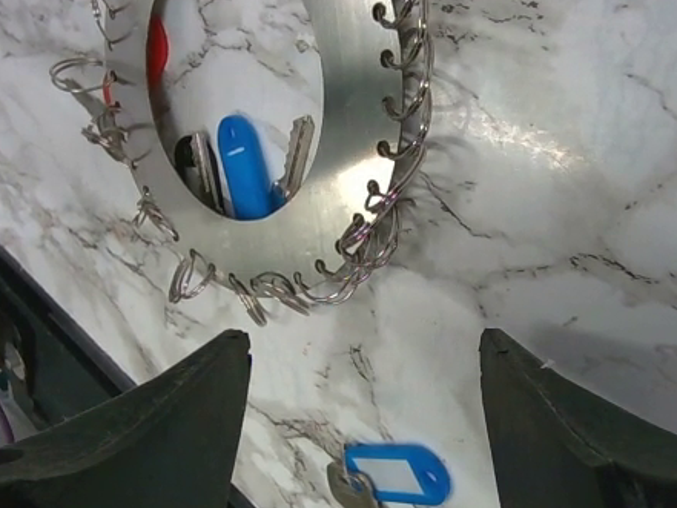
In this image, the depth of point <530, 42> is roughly 13 centimeters.
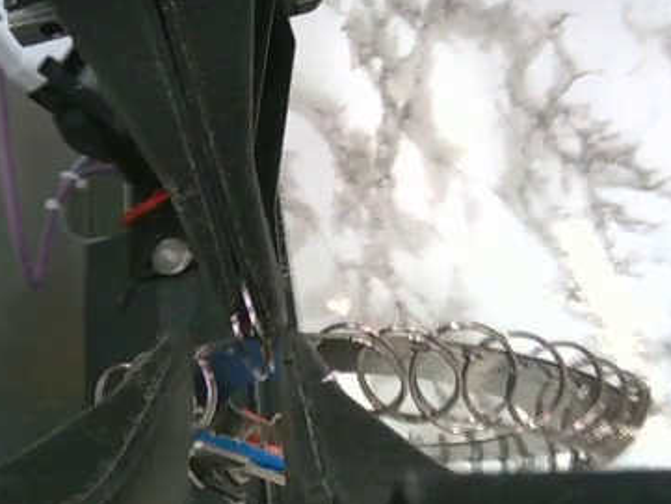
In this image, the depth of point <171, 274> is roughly 52 centimeters.
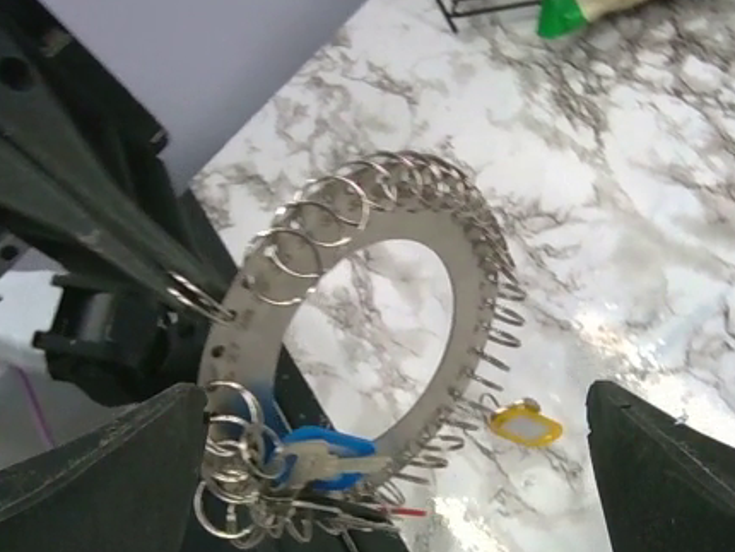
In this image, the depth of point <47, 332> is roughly 47 centimeters.
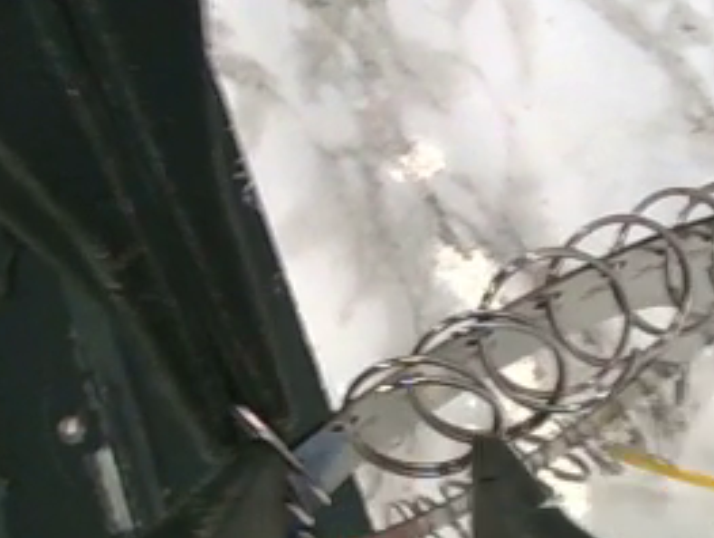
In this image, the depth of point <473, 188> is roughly 39 centimeters.
